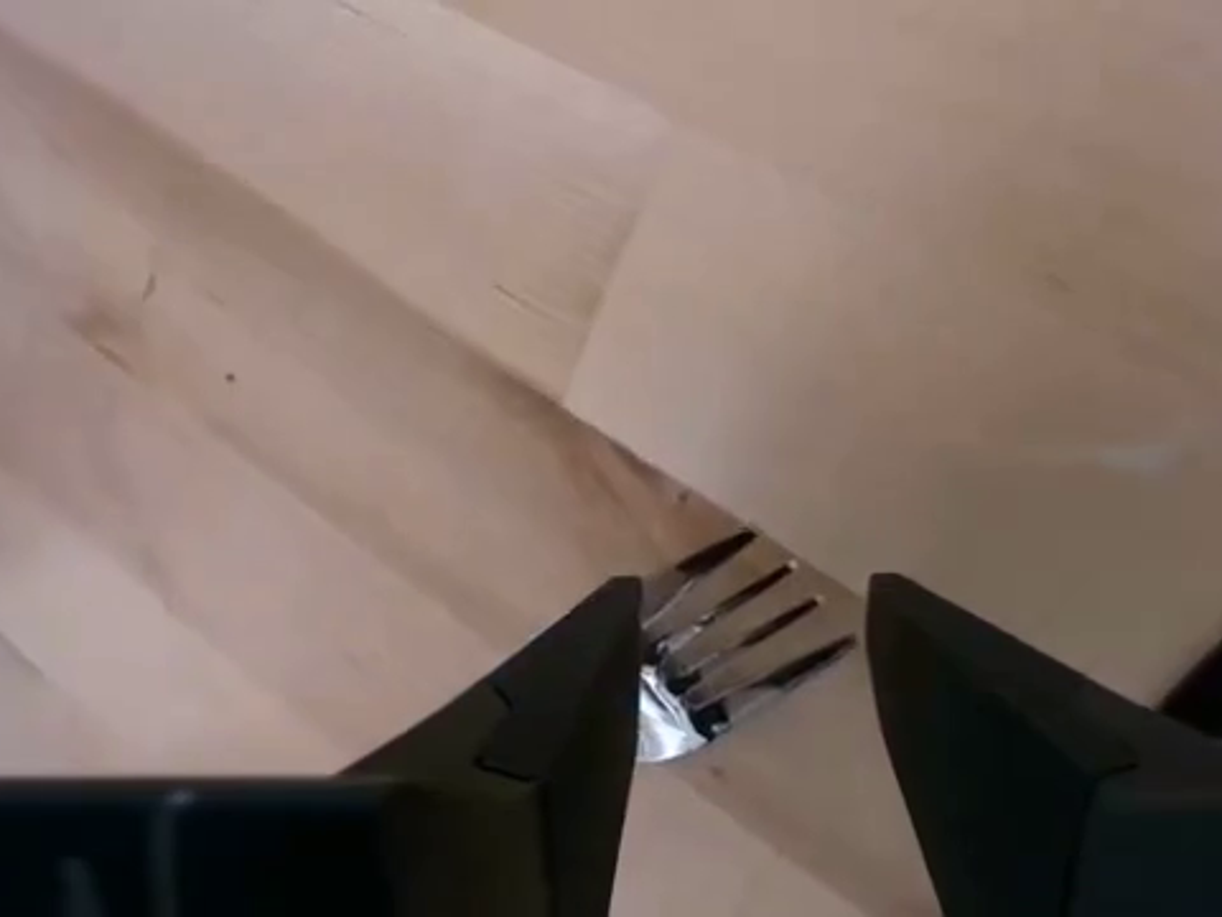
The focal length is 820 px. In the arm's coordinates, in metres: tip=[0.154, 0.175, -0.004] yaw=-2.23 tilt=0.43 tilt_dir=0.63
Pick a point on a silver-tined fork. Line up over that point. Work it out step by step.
Silver-tined fork: pixel (696, 704)
Where the gripper would land: (785, 579)
Gap right in the image ≈ -0.013 m
Gap up in the image ≈ -0.022 m
Image right, in the arm's axes = (cos(yaw), sin(yaw)) = (cos(-2.23), sin(-2.23)) = (-0.612, -0.790)
Image up, in the arm's axes = (-sin(yaw), cos(yaw)) = (0.790, -0.612)
Move = gap right × image right + gap up × image up = -0.013 × (-0.612, -0.790) + (-0.022) × (0.790, -0.612) = (-0.009, 0.024) m
New position = tip + move = (0.154, 0.175) + (-0.009, 0.024) = (0.145, 0.199) m
Distance to move = √((-0.009)² + 0.024²) = 0.026 m
Already lined up (within 0.02 m)? 0.026 ≥ 0.02, so no
